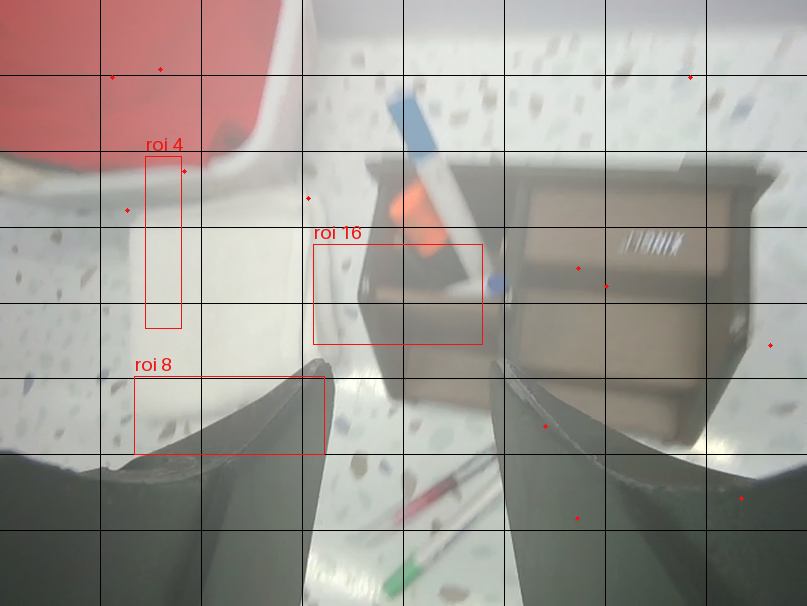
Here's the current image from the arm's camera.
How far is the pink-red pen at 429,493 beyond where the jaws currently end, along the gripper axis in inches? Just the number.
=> 1.7
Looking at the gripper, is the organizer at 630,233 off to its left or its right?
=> right
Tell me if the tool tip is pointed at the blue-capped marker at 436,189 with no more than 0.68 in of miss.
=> No
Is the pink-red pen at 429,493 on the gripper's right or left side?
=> right
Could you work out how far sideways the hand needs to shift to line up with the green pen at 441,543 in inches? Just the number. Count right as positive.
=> 0.8
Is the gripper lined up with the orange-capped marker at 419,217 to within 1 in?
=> No
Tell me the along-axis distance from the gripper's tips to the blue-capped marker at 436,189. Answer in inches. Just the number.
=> 5.0
